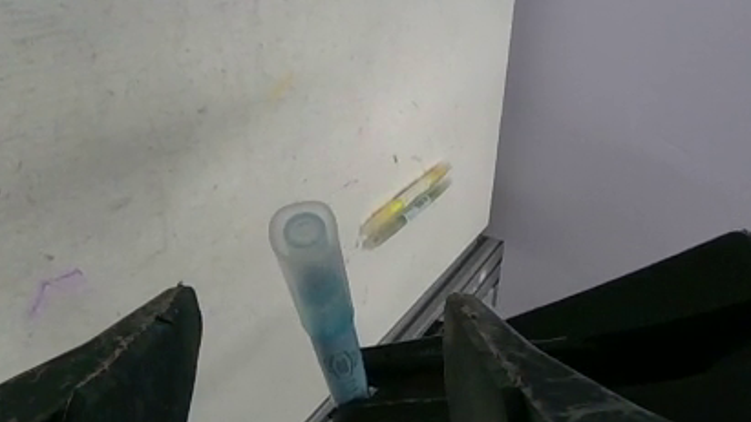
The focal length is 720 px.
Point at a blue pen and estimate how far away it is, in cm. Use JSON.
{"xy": [304, 229], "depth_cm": 13.3}
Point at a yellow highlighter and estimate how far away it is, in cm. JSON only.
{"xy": [384, 223], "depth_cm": 52.8}
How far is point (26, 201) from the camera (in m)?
0.243
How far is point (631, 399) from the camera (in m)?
0.188
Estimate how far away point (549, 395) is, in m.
0.089
